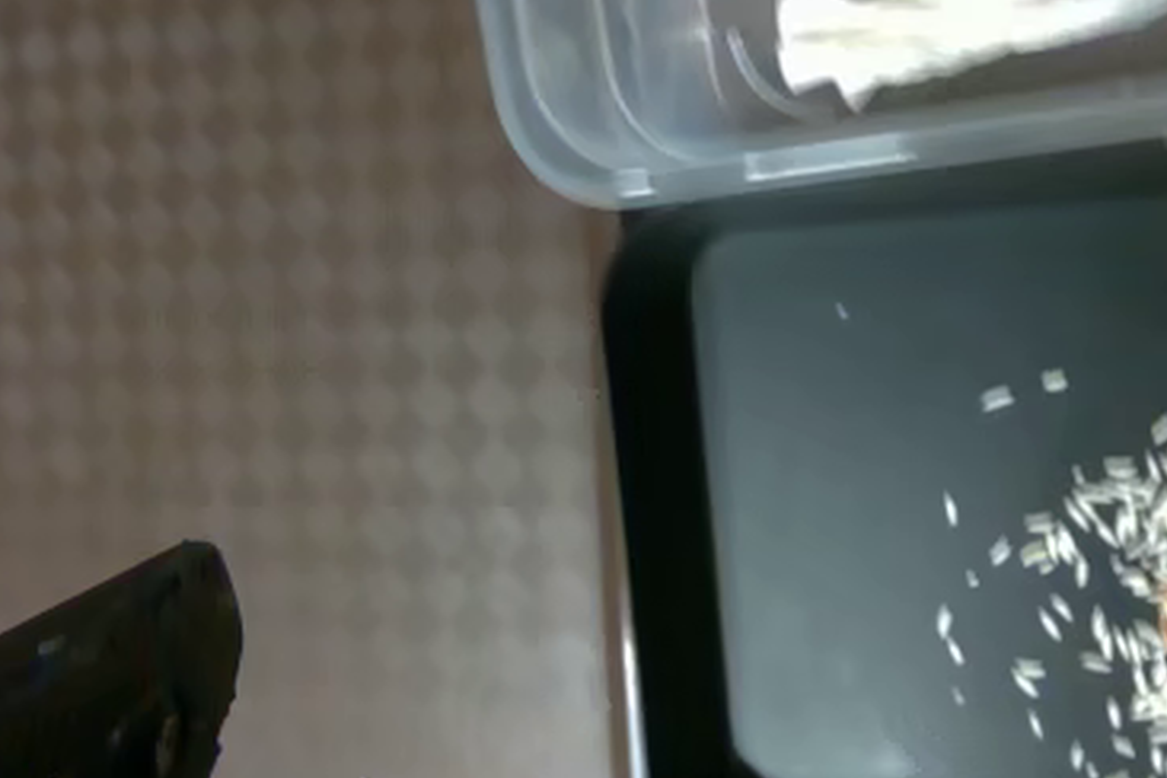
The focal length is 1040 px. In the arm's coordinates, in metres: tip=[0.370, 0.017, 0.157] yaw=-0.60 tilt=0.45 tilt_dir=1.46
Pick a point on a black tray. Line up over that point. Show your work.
Black tray: at (824, 314)
Where the gripper would land: (884, 380)
Error right in the picture ≈ -0.014 m
Error up in the picture ≈ 0.016 m
Picture right, in the arm's axes = (cos(yaw), sin(yaw)) = (cos(-0.60), sin(-0.60)) = (0.825, -0.565)
Picture up, in the arm's axes = (-sin(yaw), cos(yaw)) = (0.565, 0.825)
Move = error right * picture right + error up * picture up = -0.014 * (0.825, -0.565) + 0.016 * (0.565, 0.825) = (-0.003, 0.021) m
Goal = tip + move = (0.370, 0.017) + (-0.003, 0.021) = (0.367, 0.038) m
Distance to move = sqrt((-0.003)^2 + 0.021^2) = 0.021 m
Lined up to begin with (within 0.02 m)? 0.021 >= 0.02, so no
